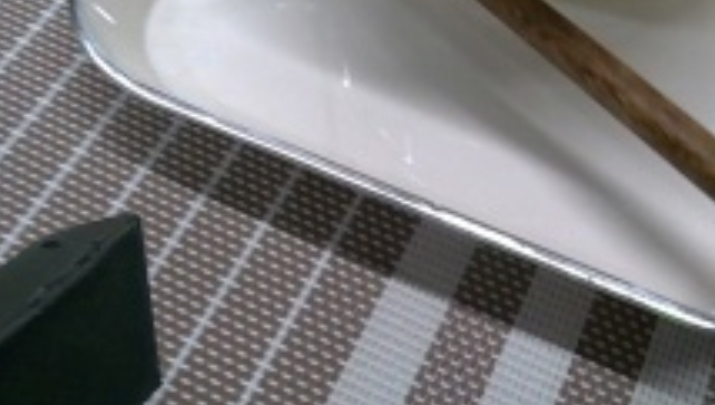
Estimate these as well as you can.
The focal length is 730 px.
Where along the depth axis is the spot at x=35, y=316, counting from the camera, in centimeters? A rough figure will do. 7 centimeters.
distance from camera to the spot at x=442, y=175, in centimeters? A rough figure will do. 13 centimeters.
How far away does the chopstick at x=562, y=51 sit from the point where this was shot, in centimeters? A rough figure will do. 13 centimeters.
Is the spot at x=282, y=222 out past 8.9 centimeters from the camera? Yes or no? Yes.
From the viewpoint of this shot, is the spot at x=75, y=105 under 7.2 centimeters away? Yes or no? No.
